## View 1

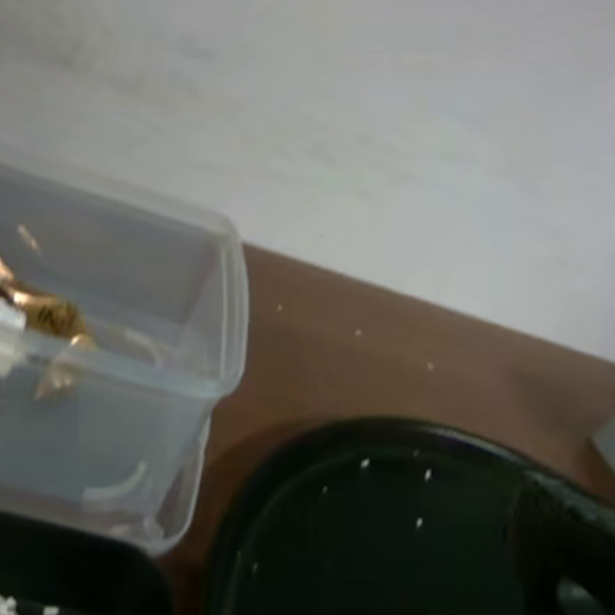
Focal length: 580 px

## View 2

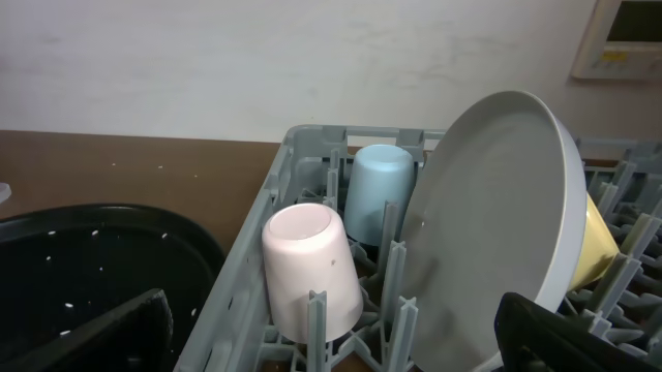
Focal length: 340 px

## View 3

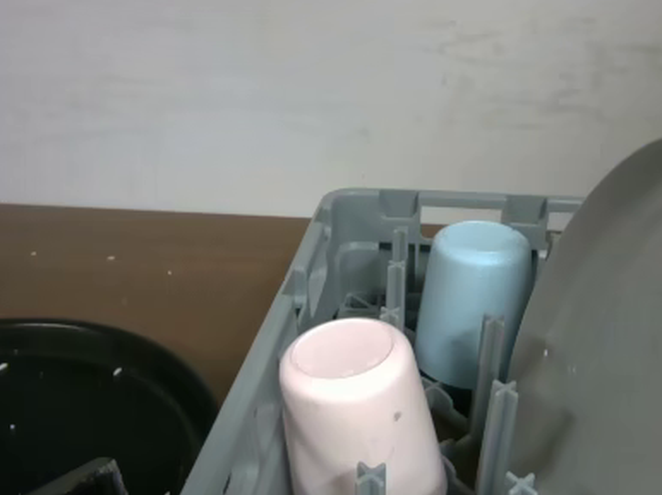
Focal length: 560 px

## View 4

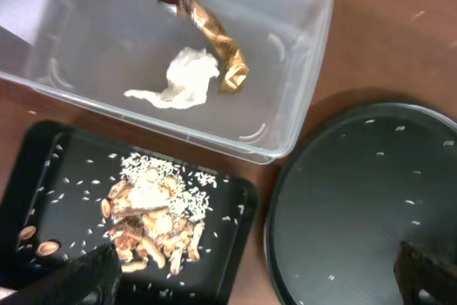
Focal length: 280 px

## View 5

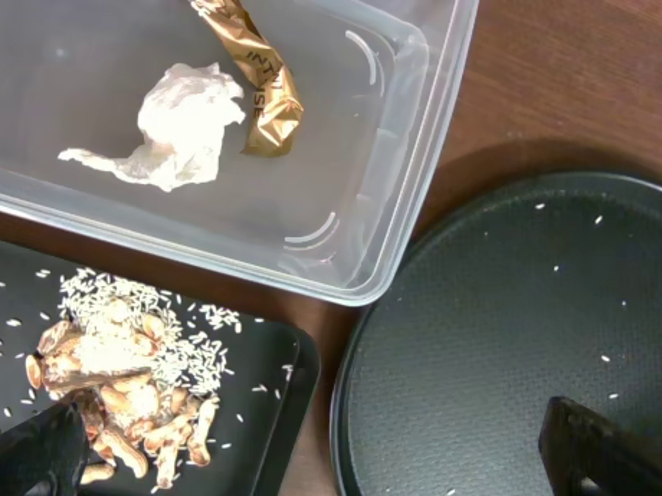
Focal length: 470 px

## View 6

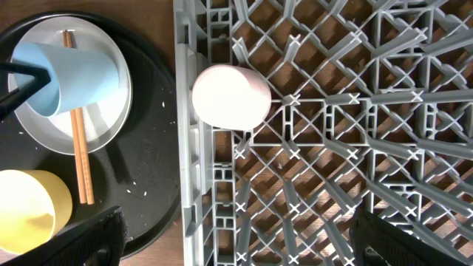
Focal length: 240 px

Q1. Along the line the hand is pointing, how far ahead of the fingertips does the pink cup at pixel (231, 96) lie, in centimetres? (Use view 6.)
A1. 13.9 cm

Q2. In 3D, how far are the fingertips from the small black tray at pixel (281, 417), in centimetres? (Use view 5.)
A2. 25.5 cm

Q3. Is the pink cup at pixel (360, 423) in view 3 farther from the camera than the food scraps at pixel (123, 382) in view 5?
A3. no

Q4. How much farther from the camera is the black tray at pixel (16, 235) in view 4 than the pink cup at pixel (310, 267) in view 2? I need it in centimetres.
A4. 11.3 cm

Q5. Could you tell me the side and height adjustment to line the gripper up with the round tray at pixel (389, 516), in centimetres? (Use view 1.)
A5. right: 9.8 cm, down: 20.0 cm

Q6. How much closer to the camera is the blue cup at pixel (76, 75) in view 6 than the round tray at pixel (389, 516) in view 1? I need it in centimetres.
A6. 9.5 cm

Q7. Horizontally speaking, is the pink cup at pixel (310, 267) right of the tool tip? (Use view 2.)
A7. no

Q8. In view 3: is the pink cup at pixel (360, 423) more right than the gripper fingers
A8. no

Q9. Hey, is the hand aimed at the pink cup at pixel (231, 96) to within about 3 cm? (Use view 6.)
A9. yes

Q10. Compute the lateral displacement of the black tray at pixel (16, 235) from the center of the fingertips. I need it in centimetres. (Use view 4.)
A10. left: 29.1 cm

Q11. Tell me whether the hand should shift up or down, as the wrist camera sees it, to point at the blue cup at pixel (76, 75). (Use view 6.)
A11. up

